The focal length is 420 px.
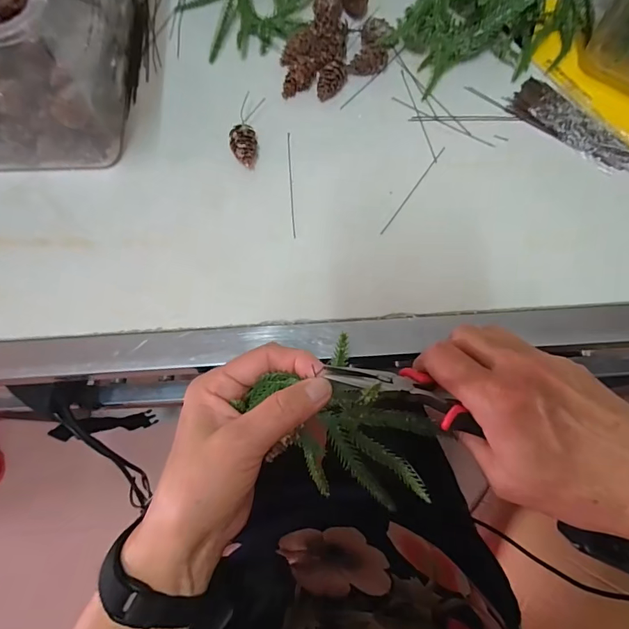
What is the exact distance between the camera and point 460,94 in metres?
0.381

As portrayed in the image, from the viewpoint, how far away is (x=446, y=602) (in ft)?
1.026

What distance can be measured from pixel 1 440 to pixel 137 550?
1018 millimetres

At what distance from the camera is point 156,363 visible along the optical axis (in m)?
0.324

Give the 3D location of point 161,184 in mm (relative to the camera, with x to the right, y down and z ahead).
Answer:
(-132, -111, 365)

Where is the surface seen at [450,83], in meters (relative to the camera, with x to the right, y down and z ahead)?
(0.123, -0.208, 0.383)

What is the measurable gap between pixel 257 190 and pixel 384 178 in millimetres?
108

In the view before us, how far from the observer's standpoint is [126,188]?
364 mm

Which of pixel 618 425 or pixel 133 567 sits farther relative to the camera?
pixel 133 567

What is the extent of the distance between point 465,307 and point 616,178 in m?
0.176

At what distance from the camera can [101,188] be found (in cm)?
36.3

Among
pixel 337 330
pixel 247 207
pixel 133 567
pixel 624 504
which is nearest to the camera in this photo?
pixel 624 504

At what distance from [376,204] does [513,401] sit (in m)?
0.202

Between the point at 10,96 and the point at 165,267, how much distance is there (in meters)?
0.151

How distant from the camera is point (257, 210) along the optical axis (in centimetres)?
35.8

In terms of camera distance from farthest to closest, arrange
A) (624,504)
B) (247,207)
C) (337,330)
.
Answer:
(247,207), (337,330), (624,504)

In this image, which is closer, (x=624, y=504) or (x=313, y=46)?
(x=624, y=504)

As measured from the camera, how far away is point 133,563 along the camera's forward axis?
22.1 centimetres

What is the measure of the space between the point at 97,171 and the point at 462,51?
332 mm

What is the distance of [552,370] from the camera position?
0.220 metres

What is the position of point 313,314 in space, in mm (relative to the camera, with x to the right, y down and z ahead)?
(-1, 0, 330)

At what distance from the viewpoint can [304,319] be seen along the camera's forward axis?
32.8cm

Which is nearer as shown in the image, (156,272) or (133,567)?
(133,567)
